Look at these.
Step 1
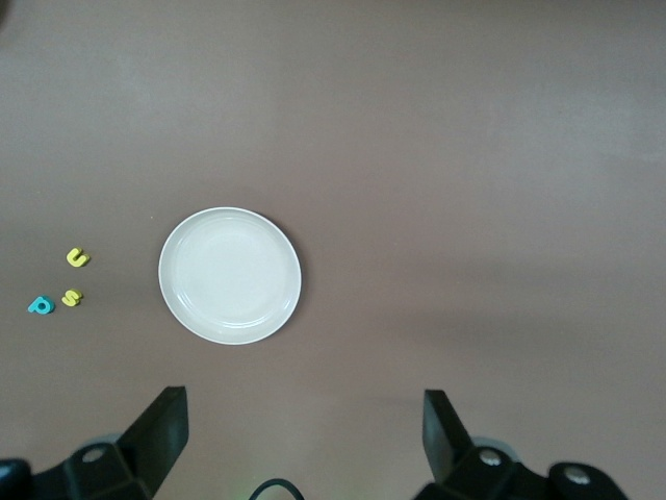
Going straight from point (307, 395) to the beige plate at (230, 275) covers 0.22 m.
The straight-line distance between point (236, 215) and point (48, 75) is 0.30 m.
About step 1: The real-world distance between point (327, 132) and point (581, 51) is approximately 0.34 m.
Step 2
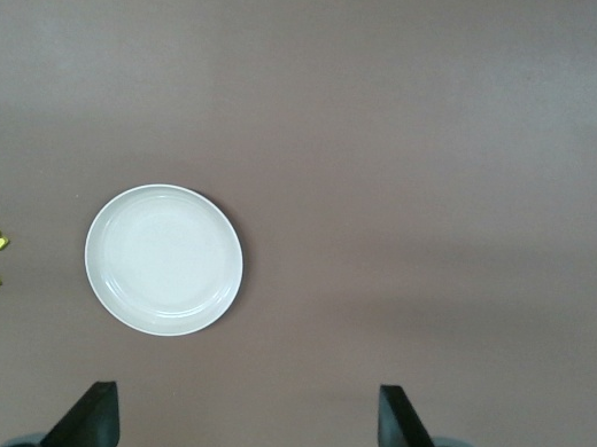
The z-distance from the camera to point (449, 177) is 0.56 m.
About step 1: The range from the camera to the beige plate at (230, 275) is 0.58 m.
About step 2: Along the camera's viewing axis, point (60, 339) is 0.59 m out.
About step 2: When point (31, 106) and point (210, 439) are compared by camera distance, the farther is point (210, 439).
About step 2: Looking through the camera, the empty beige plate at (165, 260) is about 0.57 m away.
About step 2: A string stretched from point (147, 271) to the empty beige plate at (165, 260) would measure 0.03 m.
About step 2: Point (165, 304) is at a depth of 0.58 m.
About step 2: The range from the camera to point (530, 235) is 0.58 m.
